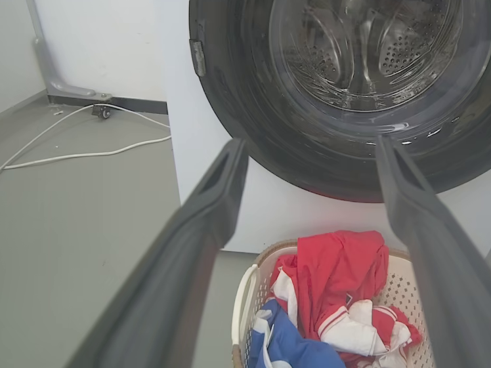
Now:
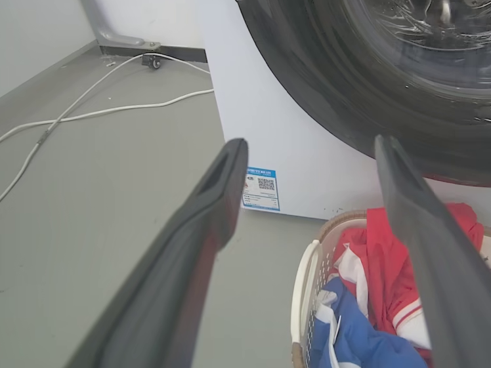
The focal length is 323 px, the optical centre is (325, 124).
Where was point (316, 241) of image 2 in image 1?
[254, 265]
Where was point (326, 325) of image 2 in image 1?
[261, 334]
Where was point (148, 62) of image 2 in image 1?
[98, 112]
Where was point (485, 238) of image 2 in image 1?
[390, 257]
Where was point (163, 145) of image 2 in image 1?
[112, 192]
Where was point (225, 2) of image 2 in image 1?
[188, 75]
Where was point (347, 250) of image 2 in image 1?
[281, 272]
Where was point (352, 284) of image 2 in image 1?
[284, 301]
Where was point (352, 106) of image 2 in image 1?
[284, 154]
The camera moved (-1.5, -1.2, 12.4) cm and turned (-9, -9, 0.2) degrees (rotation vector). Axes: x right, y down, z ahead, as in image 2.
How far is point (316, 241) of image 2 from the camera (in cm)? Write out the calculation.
Match in image 1: (254, 265)
Lens distortion: small
With the camera's turn undone = (254, 265) rotated by (9, 9, -0.2) degrees = (309, 206)
Disparity in y = 206 − 241 = -35 px
Pixels from centre = 206 − 124 = 82 px
Depth = (focal length × move down − pixels from centre × move ahead) ÷ disparity = (323 × (-1.2) − 82 × 12.4) ÷ (-35) = (-387.6 − 1016.8) ÷ (-35) = -1404.4 ÷ (-35) = 40.1 cm
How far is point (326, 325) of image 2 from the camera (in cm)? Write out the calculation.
Match in image 1: (261, 334)
Lens distortion: small
With the camera's turn undone = (261, 334) rotated by (9, 9, -0.2) degrees = (316, 265)
Disparity in y = 265 − 325 = -60 px
Pixels from centre = 265 − 124 = 141 px
Depth = (focal length × move down − pixels from centre × move ahead) ÷ disparity = (323 × (-1.2) − 141 × 12.4) ÷ (-60) = (-387.6 − 1748.4) ÷ (-60) = -2136 ÷ (-60) = 35.6 cm
